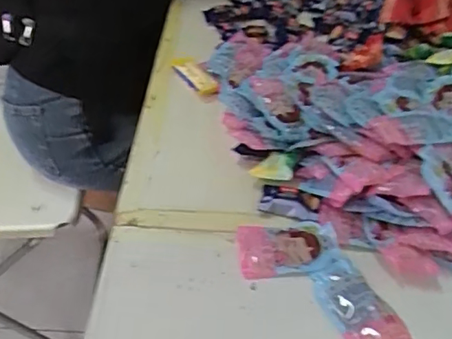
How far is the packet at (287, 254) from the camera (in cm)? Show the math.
Opposite edges: (237, 251), (338, 247)
Actual size ≈ 8.5 cm
Size in pixels = √((338 - 237)² + (251 - 247)²) = 101 px
Focal length ≈ 530 px
Depth = focal length · actual size / size in pixels = 530 · 8.5 / 101 = 44.6 cm
